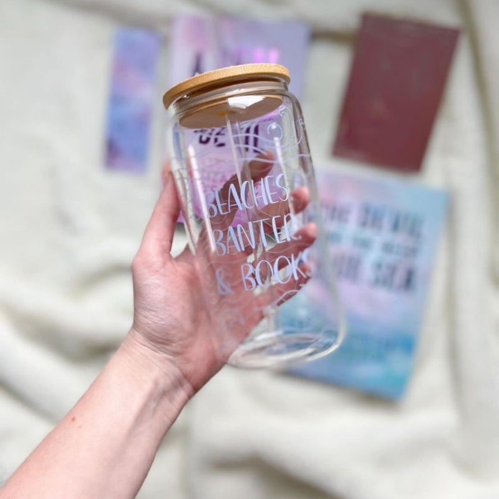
How far from the camera would you say the wooden lid located at (226, 78) is?
Answer:
Roughly 15.0in.
